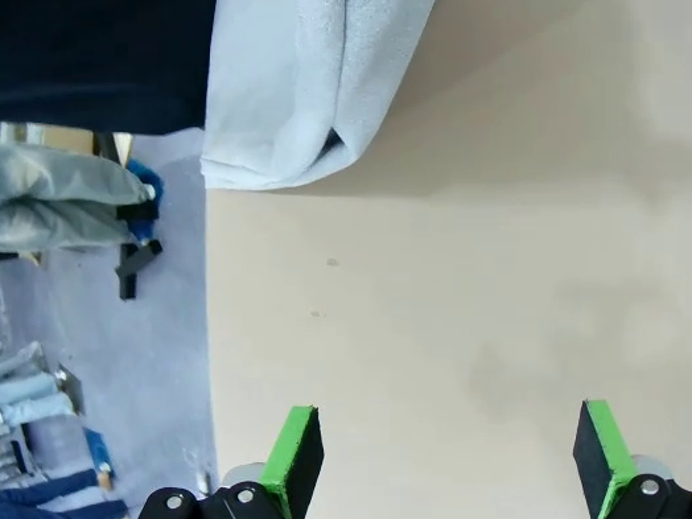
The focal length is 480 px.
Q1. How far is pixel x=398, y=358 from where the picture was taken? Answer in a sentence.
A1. The z-distance from the camera to pixel x=398, y=358 is 0.43 m.

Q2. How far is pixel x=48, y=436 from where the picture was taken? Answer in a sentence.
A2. The z-distance from the camera to pixel x=48, y=436 is 3.29 m.

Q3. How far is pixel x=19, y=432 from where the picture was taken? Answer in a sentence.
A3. The z-distance from the camera to pixel x=19, y=432 is 3.62 m.

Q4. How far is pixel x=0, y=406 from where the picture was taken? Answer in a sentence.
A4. The z-distance from the camera to pixel x=0, y=406 is 2.32 m.

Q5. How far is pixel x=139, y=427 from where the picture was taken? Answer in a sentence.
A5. The z-distance from the camera to pixel x=139, y=427 is 2.34 m.

